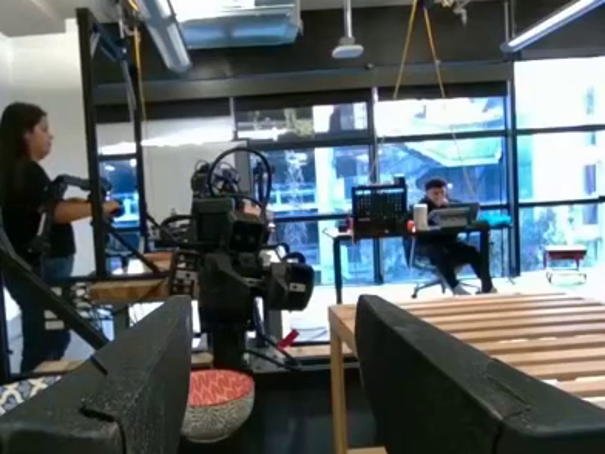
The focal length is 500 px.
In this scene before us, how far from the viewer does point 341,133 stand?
361.9cm

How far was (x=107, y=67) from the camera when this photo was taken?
91.55 inches

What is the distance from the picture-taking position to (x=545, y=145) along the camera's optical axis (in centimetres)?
380.2

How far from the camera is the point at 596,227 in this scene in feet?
12.559

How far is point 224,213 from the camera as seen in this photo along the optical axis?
0.604 meters

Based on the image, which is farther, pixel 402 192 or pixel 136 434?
pixel 402 192

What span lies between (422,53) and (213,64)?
4.838ft

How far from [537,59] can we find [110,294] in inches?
141.34

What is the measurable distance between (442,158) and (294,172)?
3.483 feet

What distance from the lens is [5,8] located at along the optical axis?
270.4 cm

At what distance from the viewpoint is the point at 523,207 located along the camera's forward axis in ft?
12.410

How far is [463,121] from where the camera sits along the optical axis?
3742mm

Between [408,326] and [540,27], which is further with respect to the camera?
[540,27]

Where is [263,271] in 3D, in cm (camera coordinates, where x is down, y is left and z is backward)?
(5.3, 4.9, -60.8)

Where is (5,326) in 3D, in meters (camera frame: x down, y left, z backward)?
(0.134, 0.399, -0.629)

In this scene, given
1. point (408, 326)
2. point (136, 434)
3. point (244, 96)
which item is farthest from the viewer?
point (244, 96)

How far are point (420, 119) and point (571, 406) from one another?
3.808 metres

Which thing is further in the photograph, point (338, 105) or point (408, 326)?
point (338, 105)

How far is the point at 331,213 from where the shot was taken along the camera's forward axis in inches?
141.51

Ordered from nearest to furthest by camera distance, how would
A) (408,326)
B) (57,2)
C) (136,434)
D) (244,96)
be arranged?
(136,434) < (408,326) < (57,2) < (244,96)

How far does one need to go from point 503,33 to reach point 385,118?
3.376 ft

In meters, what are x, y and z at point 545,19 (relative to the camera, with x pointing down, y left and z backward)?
(-1.413, -1.639, -3.670)

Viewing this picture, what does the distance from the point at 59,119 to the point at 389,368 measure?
3077 mm
